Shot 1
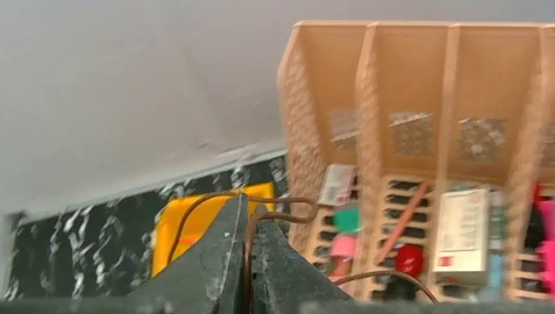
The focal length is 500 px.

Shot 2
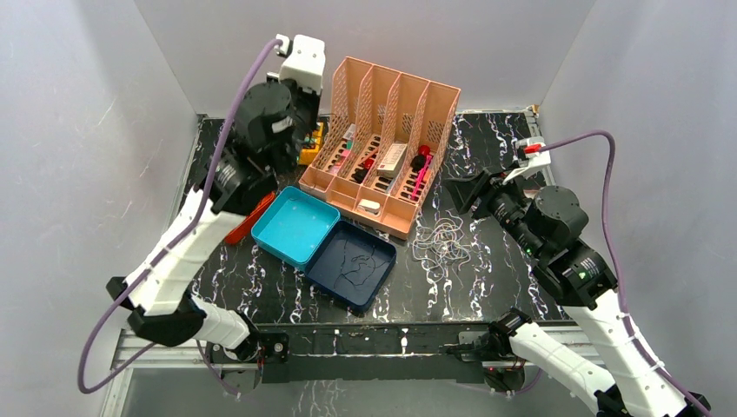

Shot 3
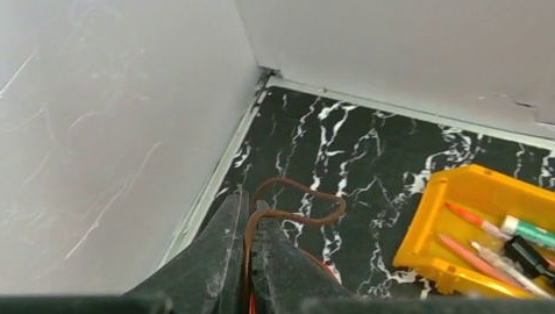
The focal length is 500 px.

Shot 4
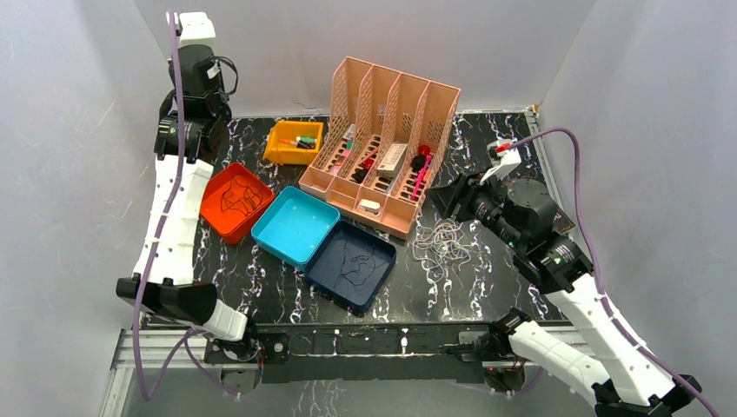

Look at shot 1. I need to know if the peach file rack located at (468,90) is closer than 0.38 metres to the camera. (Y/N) N
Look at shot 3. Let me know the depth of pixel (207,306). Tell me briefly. The z-distance from the camera to pixel (207,306) is 0.070 metres.
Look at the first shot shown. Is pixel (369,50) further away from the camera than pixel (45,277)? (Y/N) N
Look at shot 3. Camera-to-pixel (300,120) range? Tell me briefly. The depth at pixel (300,120) is 0.694 metres.
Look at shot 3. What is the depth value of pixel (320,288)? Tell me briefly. Measured from the camera, pixel (320,288) is 0.082 metres away.
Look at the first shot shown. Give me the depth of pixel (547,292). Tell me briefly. In camera coordinates, pixel (547,292) has a depth of 0.584 metres.
